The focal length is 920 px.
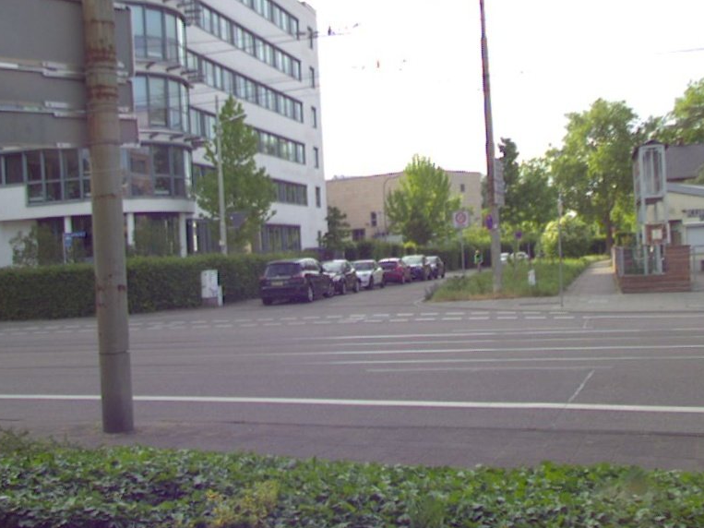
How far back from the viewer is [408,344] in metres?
18.0

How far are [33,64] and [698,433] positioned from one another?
7.26m

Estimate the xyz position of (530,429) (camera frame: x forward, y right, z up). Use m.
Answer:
(9.31, 1.76, -1.61)

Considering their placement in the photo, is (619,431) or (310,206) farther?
(310,206)

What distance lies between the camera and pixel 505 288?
109 ft

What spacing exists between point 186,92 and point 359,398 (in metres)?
34.9

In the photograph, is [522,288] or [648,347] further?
[522,288]

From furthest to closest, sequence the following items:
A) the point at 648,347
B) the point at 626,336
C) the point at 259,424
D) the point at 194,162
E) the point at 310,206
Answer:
the point at 310,206 > the point at 194,162 > the point at 626,336 > the point at 648,347 > the point at 259,424

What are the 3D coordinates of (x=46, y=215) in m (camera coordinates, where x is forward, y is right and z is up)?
(40.99, -13.86, 2.15)

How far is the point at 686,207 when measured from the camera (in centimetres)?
4399

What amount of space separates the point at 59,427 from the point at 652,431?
6151 mm

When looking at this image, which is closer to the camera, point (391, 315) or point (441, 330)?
point (441, 330)

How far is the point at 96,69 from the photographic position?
911 centimetres

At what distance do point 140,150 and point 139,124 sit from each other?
275 mm

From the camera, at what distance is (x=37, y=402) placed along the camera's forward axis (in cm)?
1273

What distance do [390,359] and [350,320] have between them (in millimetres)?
10262

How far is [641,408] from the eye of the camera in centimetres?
1006

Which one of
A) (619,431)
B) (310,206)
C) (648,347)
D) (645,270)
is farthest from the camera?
(310,206)

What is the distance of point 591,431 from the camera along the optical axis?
8.70m

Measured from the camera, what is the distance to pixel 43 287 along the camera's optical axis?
31759mm

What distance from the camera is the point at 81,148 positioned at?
9288mm

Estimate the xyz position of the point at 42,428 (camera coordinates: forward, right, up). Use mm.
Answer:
(10023, -3440, -1777)

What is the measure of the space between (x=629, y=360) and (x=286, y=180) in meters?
53.6
